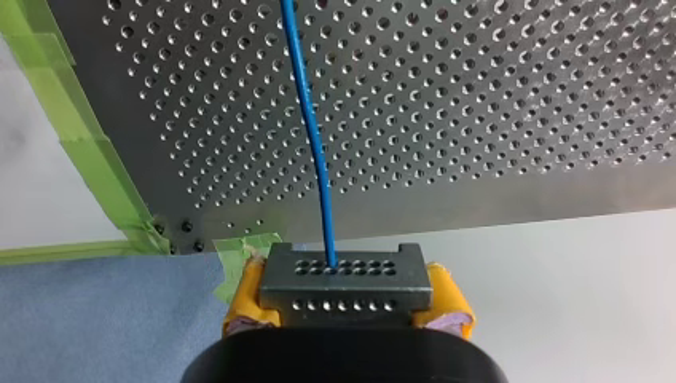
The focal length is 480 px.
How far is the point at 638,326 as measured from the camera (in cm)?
86.1

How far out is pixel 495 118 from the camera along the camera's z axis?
0.388 metres

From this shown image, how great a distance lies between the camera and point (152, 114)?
392mm

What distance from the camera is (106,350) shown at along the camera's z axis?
0.652 metres

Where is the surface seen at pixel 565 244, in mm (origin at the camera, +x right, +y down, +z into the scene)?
(346, 61, 741)

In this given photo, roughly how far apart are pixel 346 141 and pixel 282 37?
103 millimetres

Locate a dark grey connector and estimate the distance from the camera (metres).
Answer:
(345, 280), 0.127 metres

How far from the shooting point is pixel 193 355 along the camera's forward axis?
67.4 centimetres

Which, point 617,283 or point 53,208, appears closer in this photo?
point 53,208

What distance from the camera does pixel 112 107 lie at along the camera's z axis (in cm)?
38.5

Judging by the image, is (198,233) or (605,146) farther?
(198,233)

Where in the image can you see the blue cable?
[313,144]

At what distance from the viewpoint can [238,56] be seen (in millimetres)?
357

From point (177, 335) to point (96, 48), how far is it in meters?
0.430

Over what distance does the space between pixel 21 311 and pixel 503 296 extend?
71.2 cm

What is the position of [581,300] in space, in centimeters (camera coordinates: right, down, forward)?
(41.3, 16.4, 82.6)

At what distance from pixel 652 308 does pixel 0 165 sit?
966 mm

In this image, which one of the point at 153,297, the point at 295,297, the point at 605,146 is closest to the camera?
the point at 295,297

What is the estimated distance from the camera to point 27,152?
0.419m
